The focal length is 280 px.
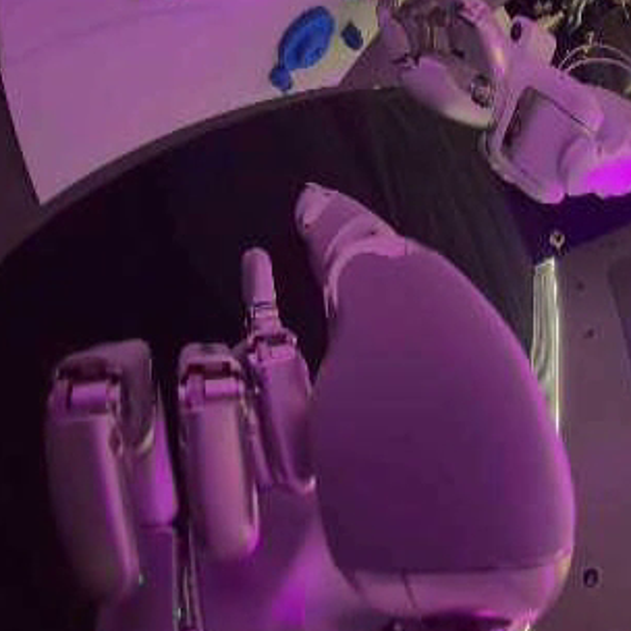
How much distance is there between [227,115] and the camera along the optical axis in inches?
10.19

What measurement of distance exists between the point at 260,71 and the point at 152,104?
0.112 meters

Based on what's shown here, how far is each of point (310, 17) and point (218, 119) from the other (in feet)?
0.402

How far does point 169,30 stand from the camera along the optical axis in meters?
0.124

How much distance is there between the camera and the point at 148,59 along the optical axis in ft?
0.429

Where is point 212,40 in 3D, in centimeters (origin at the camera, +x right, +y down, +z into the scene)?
(-7.6, -15.8, 15.7)

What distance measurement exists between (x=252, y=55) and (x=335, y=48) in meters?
0.130

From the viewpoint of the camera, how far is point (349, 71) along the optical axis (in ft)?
1.169

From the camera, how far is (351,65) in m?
0.342

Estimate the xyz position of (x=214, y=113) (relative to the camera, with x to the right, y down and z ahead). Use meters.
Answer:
(-0.100, -0.158, 0.238)

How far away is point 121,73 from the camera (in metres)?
0.124

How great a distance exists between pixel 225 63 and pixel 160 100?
0.190 ft

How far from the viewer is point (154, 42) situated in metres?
0.124

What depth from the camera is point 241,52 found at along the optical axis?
0.625 feet

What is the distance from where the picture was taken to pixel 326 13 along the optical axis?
0.197m

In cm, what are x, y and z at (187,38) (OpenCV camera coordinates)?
(-8.6, -14.6, 14.0)
